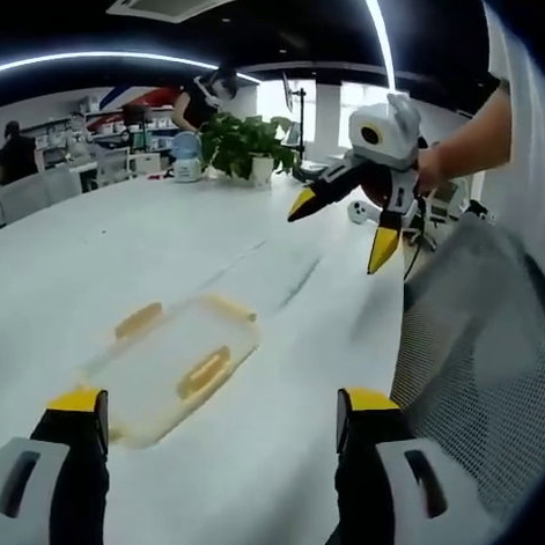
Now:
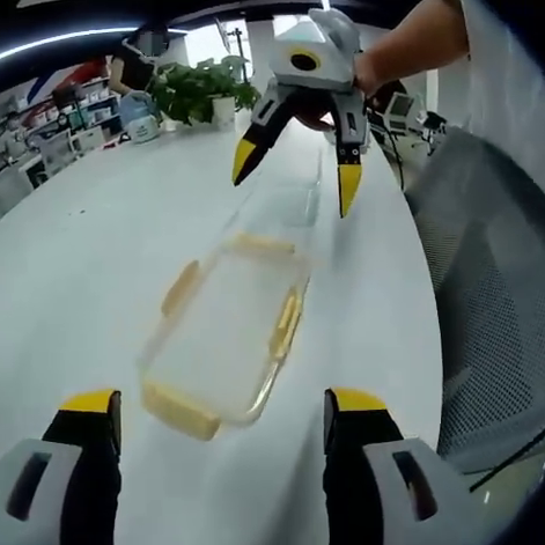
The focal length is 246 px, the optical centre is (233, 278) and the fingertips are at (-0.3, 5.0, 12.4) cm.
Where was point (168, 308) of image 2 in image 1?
[123, 333]
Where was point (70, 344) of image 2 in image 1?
[44, 337]
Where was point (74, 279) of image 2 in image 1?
[72, 287]
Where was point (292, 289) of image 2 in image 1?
[222, 350]
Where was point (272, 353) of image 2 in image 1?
[181, 397]
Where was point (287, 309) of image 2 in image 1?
[207, 365]
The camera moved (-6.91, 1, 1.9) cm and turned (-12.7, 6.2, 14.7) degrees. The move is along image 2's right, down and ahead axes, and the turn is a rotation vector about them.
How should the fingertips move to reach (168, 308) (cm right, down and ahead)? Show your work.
In image 1: (123, 333)
Lens distortion: too large to triangulate
Depth by eye ≈ 21.0 cm
Right of the camera ≈ -5.7 cm
Down from the camera ≈ 2.6 cm
Offset = (right, down, depth) - fingertips = (-5.7, 2.6, 21.0) - (-0.3, 5.0, 12.4) = (-5.4, -2.4, 8.6) cm
Between the fingers? no
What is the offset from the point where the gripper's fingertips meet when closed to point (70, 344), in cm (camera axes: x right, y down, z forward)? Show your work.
In image 1: (44, 337)
Lens distortion: too large to triangulate
Depth by eye ≈ 21.4 cm
Right of the camera ≈ -17.4 cm
Down from the camera ≈ 7.0 cm
Offset = (right, down, depth) - fingertips = (-17.4, 7.0, 21.4) - (-0.3, 5.0, 12.4) = (-17.1, 2.0, 9.0) cm
Between the fingers? no
